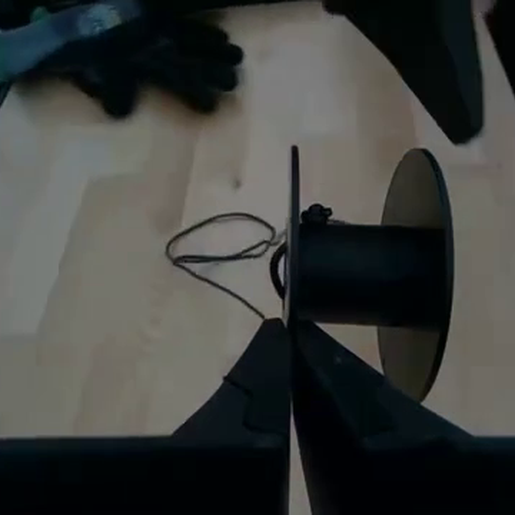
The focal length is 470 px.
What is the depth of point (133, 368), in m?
0.281
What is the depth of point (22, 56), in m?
0.424
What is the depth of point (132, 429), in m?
0.262
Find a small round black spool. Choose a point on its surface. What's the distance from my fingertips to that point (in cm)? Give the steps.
Where the fingertips would meet: pixel (291, 337), depth ≈ 10.9 cm
Small round black spool: pixel (371, 272), depth ≈ 11.2 cm
Ahead = object depth - fingertip depth = 11.2 - 10.9 = 0.3 cm
Right of the fingertips ≈ 2.0 cm
Down from the fingertips ≈ -1.5 cm
Total distance = sqrt(ahead^2 + right^2 + down^2) = sqrt(0.3^2 + 2.0^2 + (-1.5)^2) = 2.5 cm
